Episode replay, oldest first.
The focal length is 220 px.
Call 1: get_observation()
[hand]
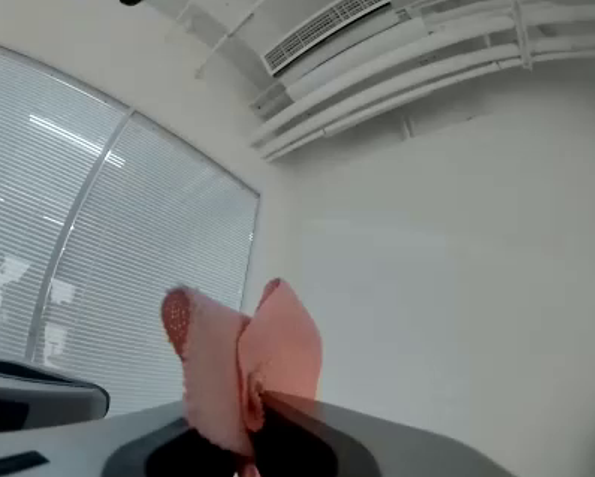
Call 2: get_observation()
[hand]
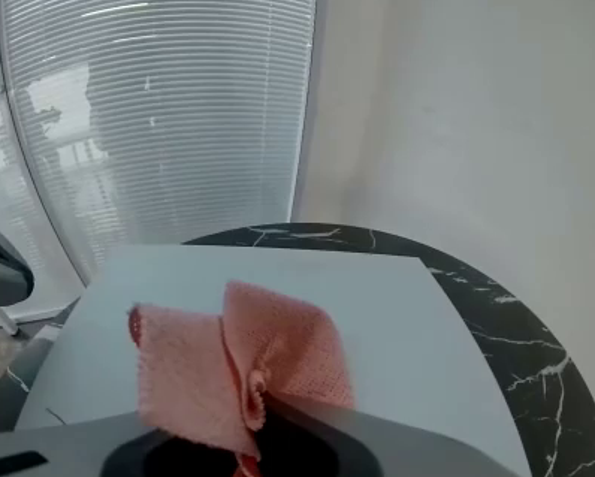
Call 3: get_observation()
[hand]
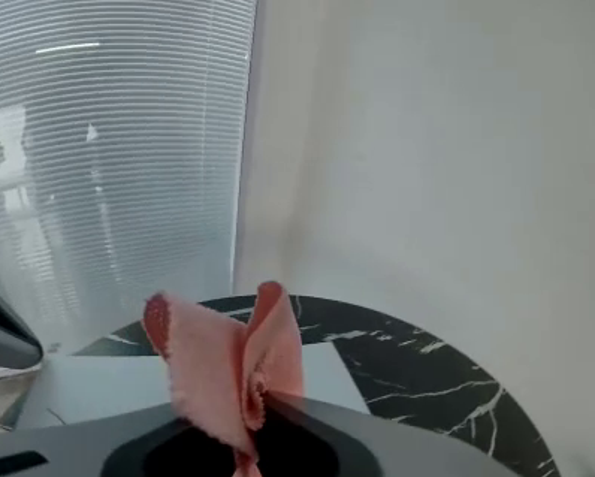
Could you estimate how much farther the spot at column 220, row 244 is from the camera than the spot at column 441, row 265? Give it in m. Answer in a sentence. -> The extra depth of the spot at column 220, row 244 over the spot at column 441, row 265 is 0.39 meters.
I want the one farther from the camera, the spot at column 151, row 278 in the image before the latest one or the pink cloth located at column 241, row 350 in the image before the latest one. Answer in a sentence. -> Of the spot at column 151, row 278 in the image before the latest one and the pink cloth located at column 241, row 350 in the image before the latest one, the one farther from the camera is the spot at column 151, row 278 in the image before the latest one.
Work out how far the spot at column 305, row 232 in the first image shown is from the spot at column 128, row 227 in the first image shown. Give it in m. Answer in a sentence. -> The spot at column 305, row 232 in the first image shown and the spot at column 128, row 227 in the first image shown sit about 1.18 meters from each other.
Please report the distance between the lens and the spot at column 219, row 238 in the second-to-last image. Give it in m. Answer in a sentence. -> The distance from the camera to the spot at column 219, row 238 in the second-to-last image is 0.32 meters.
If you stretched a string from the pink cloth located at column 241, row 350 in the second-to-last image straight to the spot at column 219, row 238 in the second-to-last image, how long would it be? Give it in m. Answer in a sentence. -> Going straight from the pink cloth located at column 241, row 350 in the second-to-last image to the spot at column 219, row 238 in the second-to-last image covers 0.25 meters.
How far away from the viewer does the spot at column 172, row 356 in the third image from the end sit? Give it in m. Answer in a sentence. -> Measured from the camera, the spot at column 172, row 356 in the third image from the end is 0.97 meters away.
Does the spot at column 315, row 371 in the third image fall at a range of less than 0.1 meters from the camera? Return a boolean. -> False
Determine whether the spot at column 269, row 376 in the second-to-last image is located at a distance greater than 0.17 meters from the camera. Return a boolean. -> False
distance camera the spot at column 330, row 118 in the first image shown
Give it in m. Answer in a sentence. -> Judging by eye, the spot at column 330, row 118 in the first image shown is 1.48 meters from the camera.
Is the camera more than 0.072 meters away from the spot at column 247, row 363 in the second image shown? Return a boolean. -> True
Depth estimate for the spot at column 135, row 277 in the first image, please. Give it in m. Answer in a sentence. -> The spot at column 135, row 277 in the first image sits 0.92 meters from the camera.
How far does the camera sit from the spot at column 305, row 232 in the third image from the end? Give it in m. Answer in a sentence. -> The scene depth at the spot at column 305, row 232 in the third image from the end is 1.71 meters.
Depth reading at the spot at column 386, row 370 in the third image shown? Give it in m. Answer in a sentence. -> The range from the camera to the spot at column 386, row 370 in the third image shown is 0.29 meters.
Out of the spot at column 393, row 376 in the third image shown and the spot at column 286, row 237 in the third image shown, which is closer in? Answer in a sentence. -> Comparing how far the spot at column 393, row 376 in the third image shown and the spot at column 286, row 237 in the third image shown are from the camera, the nearer is the spot at column 393, row 376 in the third image shown.
